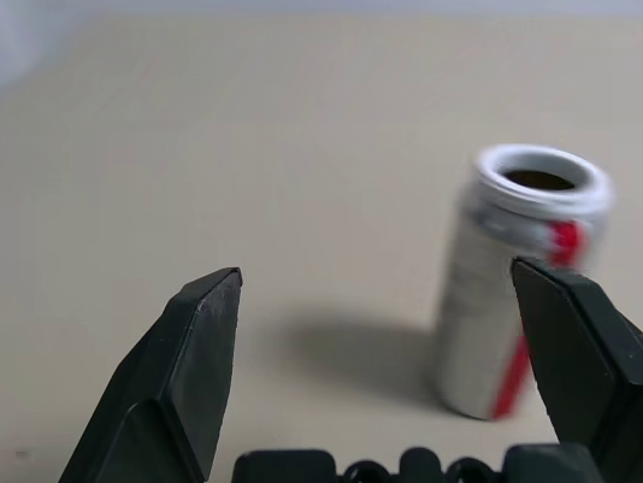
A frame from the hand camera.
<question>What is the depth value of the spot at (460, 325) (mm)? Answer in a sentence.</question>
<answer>From the lens, the spot at (460, 325) is about 175 mm away.</answer>
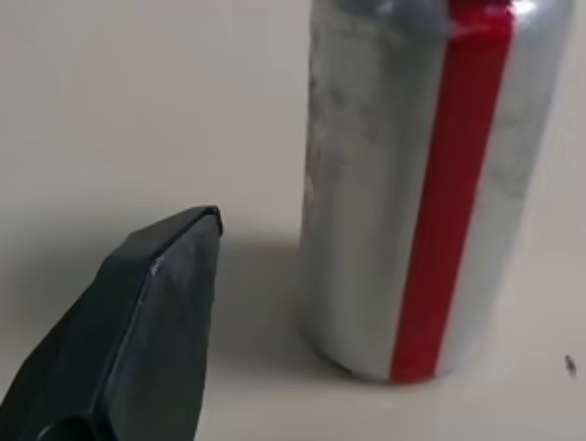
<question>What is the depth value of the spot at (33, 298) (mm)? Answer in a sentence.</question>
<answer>From the lens, the spot at (33, 298) is about 191 mm away.</answer>
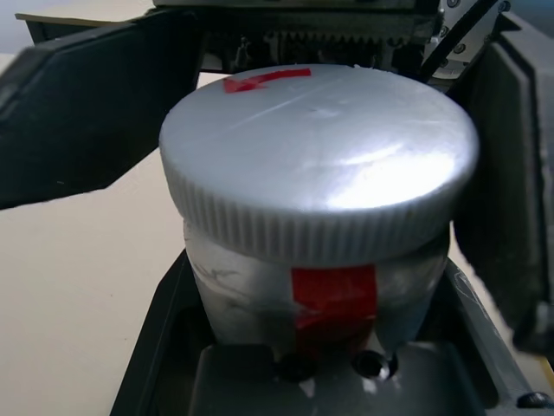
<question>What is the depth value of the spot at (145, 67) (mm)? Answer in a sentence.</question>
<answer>From the lens, the spot at (145, 67) is about 86 mm away.</answer>
